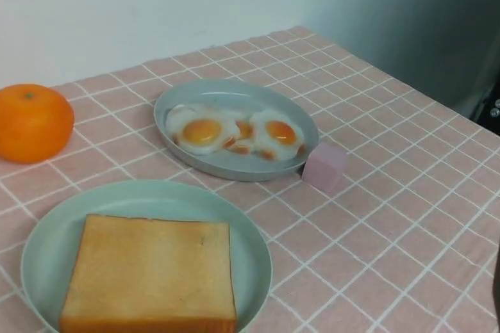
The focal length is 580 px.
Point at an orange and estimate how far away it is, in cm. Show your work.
Pixel: (27, 116)
Edges: (26, 84), (26, 162)
Apparent size = 162 - 84 = 78 px
Physical size ≈ 7.1 cm
Distance from the camera = focal length · physical size / apparent size = 580 · 7.1 / 78 = 52.8 cm
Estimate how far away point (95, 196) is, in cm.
51.1
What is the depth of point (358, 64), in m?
1.011
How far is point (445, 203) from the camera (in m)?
0.711
